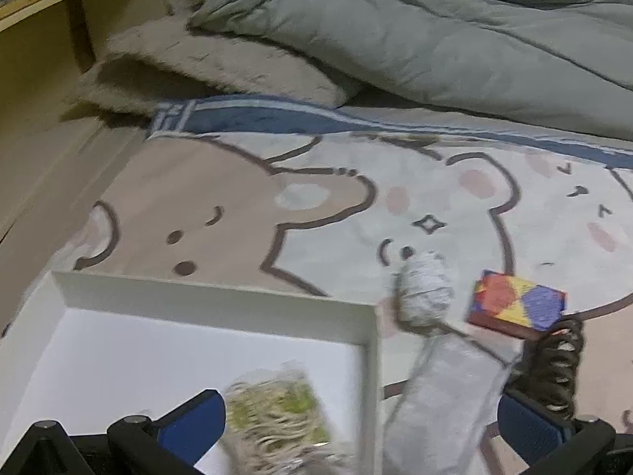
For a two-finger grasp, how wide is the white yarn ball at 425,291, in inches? 1.9
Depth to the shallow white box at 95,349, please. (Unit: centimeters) 32.3
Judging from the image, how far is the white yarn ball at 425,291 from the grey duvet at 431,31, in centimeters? 55.1
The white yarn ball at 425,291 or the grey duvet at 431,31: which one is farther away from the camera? grey duvet
